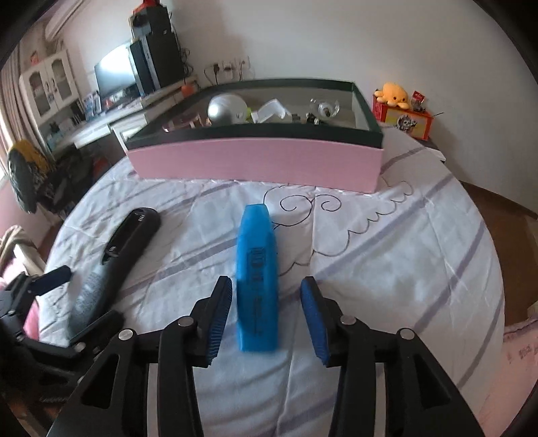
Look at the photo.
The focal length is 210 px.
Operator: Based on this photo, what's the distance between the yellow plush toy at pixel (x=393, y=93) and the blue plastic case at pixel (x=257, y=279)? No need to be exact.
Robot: ~112 cm
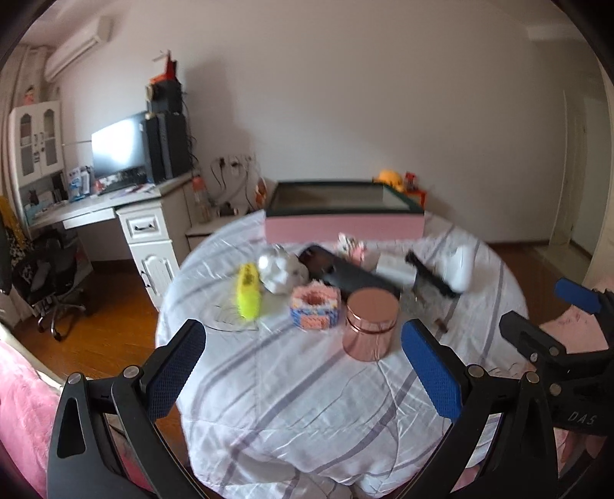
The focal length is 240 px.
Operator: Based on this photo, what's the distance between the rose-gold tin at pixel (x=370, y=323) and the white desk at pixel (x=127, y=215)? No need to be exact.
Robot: ~120 cm
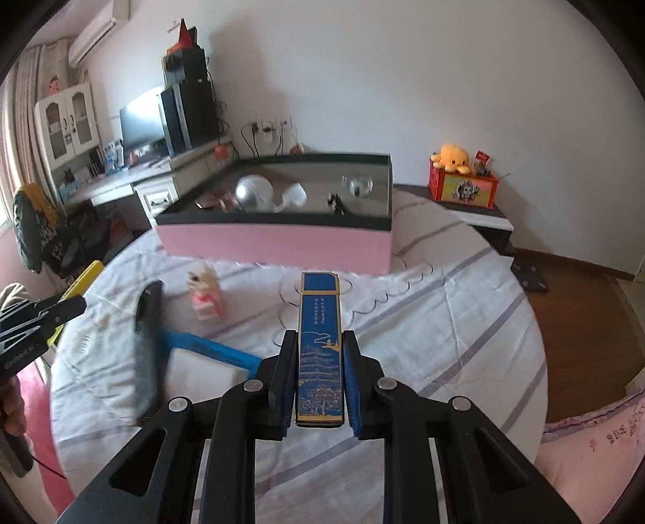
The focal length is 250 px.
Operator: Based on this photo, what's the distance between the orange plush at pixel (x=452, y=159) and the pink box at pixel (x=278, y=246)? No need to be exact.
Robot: ~104 cm
